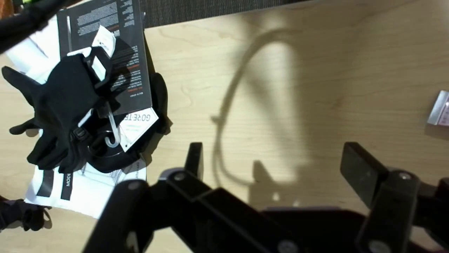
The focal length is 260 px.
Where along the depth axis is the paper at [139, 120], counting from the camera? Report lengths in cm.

approximately 30.3 centimetres

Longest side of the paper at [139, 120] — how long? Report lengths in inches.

approximately 2.2 inches

